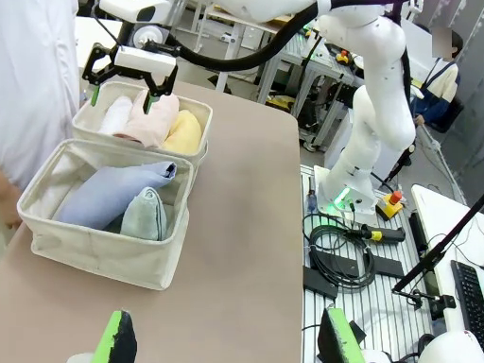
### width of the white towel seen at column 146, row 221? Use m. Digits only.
0.061

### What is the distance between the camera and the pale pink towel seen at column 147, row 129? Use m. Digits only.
0.652

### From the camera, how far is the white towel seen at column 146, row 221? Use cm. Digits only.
51.2

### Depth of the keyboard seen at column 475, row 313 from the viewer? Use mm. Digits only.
840

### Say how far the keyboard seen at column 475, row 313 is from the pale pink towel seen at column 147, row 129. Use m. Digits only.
1.083

